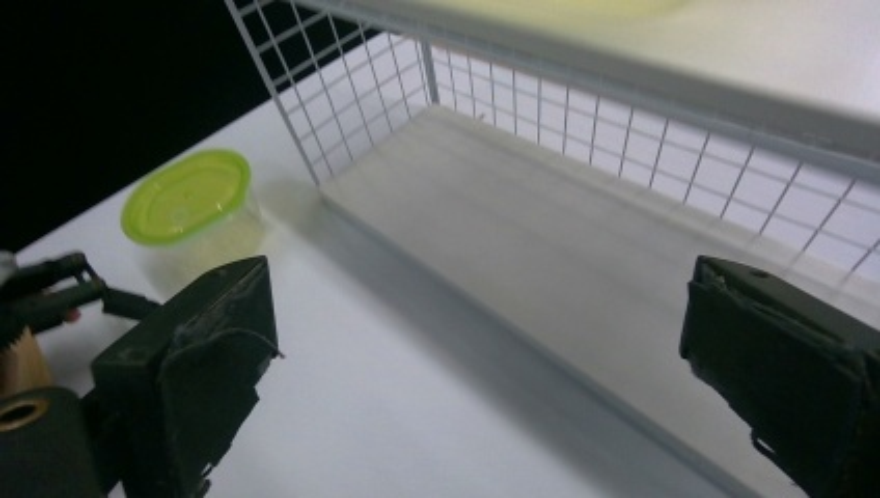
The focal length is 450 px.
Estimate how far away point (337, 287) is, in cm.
34.7
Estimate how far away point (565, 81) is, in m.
0.14
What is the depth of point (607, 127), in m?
0.41
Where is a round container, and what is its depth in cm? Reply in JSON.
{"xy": [191, 212], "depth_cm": 34.1}
